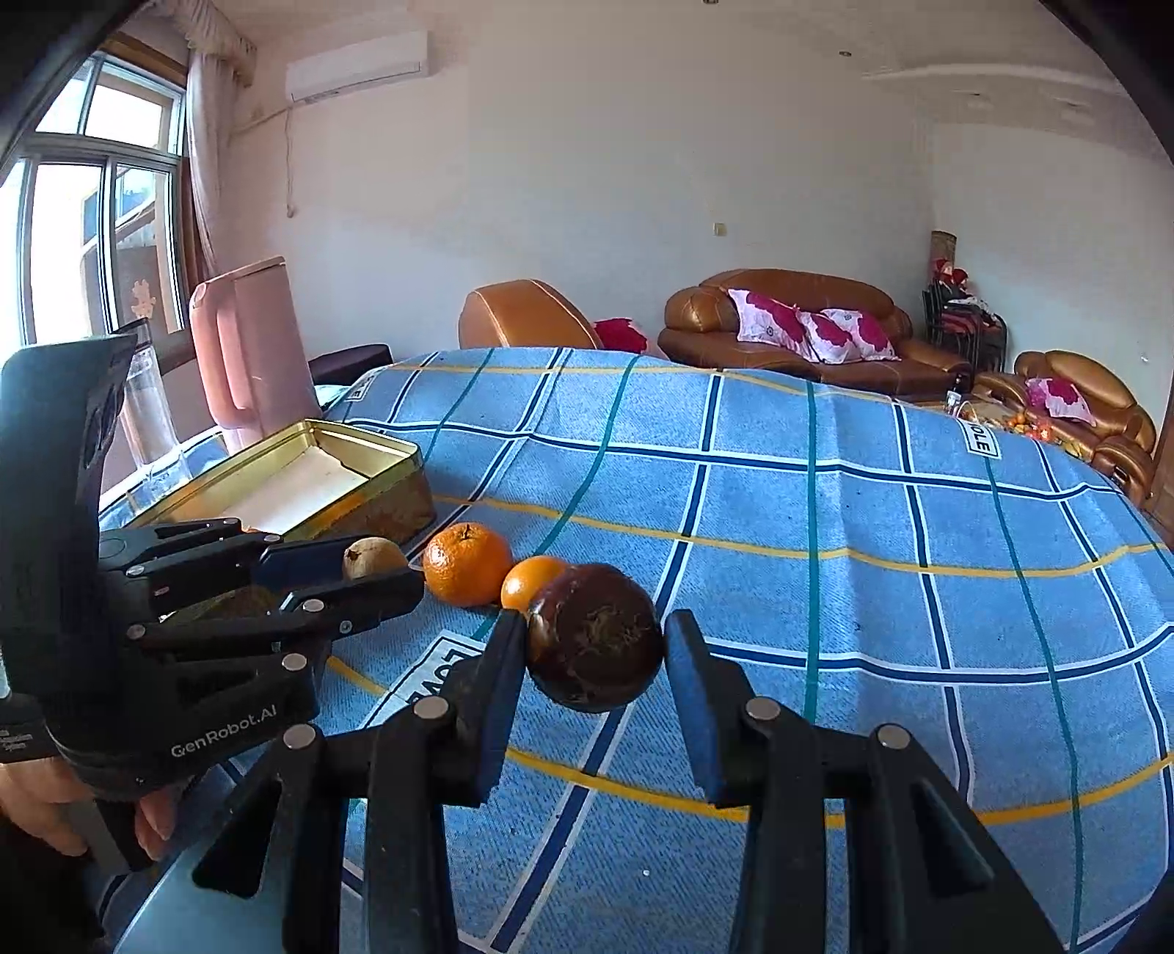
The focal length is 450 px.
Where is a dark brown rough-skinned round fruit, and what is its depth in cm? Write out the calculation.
Pixel: (596, 641)
Edges: (595, 563), (595, 712)
Span in the image = 712 - 563 = 149 px
Actual span ≈ 4.0 cm
Distance = focal length * actual span / span in the image = 450 * 4.0 / 149 = 12.1 cm
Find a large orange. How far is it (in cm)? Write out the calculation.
Pixel: (467, 558)
Edges: (447, 603), (483, 525)
Span in the image = sqrt((483 - 447)^2 + (603 - 525)^2) = 86 px
Actual span ≈ 4.3 cm
Distance = focal length * actual span / span in the image = 450 * 4.3 / 86 = 22.5 cm
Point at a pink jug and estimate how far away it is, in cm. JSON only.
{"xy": [250, 352], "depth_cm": 36.0}
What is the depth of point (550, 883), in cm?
10.8
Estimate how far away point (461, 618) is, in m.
0.217
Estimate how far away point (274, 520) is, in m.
0.295
